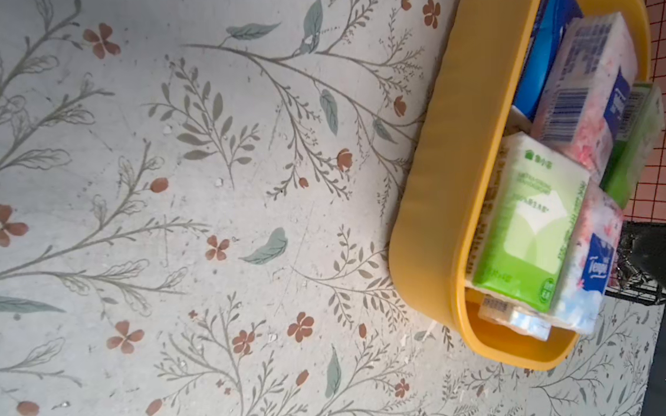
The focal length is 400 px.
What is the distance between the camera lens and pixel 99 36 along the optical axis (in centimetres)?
15.5

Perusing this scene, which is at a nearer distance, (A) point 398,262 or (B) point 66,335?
(B) point 66,335

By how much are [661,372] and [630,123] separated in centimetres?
59.5

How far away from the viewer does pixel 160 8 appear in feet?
0.552

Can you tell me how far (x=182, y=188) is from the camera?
0.178 metres

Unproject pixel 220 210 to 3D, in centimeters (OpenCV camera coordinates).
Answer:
(-5.5, 0.2, 18.9)

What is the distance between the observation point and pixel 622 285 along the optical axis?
41.1 centimetres

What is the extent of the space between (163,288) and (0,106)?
0.288ft

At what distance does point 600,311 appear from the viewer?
47.3cm

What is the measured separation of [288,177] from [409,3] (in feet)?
0.422

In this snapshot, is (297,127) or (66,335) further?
(297,127)

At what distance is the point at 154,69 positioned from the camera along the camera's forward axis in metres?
0.168

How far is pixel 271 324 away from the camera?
210mm

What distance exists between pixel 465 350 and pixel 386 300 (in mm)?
104

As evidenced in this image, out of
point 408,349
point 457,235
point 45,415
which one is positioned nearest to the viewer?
point 45,415

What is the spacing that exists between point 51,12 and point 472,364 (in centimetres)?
33.9

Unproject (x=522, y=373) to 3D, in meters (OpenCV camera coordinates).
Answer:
(0.180, 0.149, 0.379)

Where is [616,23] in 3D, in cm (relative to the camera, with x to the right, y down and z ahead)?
(14.4, -8.7, 22.0)

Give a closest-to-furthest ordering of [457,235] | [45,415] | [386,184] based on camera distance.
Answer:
1. [45,415]
2. [457,235]
3. [386,184]

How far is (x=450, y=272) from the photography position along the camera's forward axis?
0.199m

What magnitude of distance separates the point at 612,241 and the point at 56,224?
27.7 centimetres

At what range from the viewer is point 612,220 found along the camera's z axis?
23.2 cm

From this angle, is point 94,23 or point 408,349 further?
point 408,349
